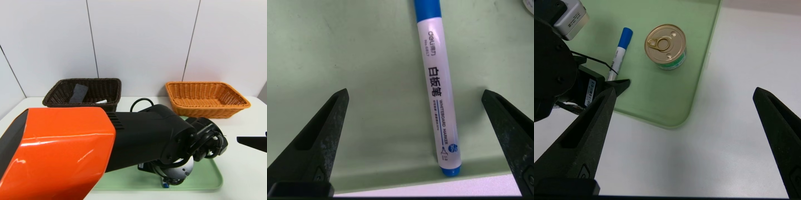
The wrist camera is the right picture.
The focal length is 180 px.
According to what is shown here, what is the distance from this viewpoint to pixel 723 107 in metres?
0.281

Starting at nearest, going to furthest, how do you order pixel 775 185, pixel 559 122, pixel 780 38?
pixel 775 185 < pixel 780 38 < pixel 559 122

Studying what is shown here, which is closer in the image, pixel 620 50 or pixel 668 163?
pixel 668 163

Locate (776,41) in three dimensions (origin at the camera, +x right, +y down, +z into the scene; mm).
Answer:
(172, -93, 282)

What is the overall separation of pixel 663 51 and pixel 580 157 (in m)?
0.233

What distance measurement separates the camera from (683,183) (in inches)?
10.78

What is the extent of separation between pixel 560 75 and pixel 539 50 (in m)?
0.025

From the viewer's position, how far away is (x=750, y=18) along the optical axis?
0.297 m

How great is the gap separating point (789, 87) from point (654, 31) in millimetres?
224

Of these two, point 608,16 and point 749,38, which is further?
point 608,16

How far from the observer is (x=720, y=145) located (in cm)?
27.3

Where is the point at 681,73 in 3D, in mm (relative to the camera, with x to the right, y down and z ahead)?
(24, -46, 305)

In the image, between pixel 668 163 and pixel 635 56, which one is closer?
pixel 668 163

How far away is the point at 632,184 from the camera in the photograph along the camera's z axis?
29.0cm

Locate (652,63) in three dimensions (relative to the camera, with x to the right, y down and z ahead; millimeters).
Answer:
(-26, -64, 319)

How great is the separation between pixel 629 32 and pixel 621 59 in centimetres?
5.2

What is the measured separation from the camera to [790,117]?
0.280ft

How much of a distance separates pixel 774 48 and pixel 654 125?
0.742ft

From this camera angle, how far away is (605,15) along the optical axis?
1.179ft

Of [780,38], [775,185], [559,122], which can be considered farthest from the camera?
[559,122]

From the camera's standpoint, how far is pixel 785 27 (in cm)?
28.3

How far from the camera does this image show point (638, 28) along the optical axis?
0.338m

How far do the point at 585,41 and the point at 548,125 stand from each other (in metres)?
0.178
